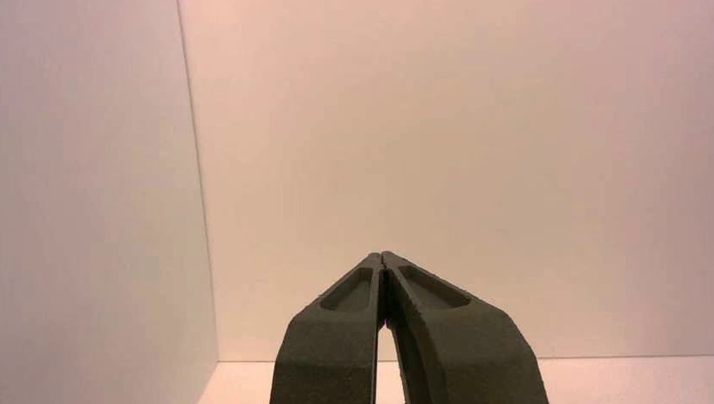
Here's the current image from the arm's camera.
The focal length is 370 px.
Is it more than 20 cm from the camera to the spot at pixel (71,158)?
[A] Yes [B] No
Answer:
[A]
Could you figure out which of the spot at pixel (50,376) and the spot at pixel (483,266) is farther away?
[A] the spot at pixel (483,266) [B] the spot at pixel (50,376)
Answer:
[A]
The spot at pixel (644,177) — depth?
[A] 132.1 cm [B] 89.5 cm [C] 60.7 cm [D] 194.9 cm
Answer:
[C]
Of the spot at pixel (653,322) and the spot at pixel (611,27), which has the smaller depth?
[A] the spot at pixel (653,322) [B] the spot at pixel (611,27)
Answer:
[B]
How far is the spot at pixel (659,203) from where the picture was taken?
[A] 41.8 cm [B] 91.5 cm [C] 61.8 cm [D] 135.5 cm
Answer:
[C]
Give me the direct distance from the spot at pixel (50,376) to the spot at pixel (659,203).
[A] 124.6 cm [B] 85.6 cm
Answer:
[B]
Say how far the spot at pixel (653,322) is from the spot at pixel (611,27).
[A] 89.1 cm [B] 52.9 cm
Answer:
[B]
